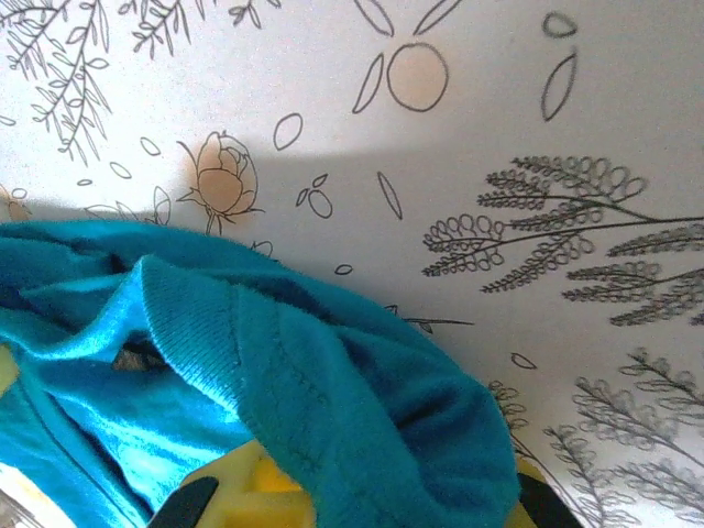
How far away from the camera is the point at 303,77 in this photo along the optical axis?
6.9 centimetres

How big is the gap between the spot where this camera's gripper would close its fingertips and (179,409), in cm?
4.7

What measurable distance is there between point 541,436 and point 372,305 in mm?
39

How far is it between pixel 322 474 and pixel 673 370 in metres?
0.053

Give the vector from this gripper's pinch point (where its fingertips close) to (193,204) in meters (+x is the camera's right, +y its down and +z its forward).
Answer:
(-0.038, -0.049, 0.003)

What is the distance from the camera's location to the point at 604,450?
2.85 inches

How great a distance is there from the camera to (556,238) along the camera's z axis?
61mm

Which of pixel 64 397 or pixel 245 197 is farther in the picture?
pixel 64 397

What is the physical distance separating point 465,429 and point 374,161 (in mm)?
47

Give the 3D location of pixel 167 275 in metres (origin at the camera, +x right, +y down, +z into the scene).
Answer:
(-0.034, 0.002, 0.078)

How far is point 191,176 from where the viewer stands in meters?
0.093

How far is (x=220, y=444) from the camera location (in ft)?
0.344

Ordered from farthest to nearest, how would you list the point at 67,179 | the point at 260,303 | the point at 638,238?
1. the point at 67,179
2. the point at 260,303
3. the point at 638,238

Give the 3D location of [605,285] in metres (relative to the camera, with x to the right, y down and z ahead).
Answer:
(0.035, 0.003, 0.060)

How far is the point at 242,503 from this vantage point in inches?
2.27

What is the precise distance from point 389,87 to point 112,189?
8.3 cm

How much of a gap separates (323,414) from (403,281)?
1.04 inches

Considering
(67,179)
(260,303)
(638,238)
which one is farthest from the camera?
(67,179)

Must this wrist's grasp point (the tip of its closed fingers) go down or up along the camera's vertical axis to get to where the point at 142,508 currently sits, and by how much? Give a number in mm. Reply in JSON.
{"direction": "down", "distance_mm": 55}

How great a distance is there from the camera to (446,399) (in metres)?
0.074

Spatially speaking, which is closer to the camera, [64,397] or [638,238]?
[638,238]

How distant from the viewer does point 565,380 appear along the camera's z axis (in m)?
0.070

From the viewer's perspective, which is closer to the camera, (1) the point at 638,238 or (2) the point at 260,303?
(1) the point at 638,238

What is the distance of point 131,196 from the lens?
0.107 meters

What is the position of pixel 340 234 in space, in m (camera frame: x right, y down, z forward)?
(-0.003, -0.005, 0.080)

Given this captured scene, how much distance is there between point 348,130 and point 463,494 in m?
0.057

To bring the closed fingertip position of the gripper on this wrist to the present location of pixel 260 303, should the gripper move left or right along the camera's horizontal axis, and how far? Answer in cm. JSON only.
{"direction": "left", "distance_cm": 1.8}
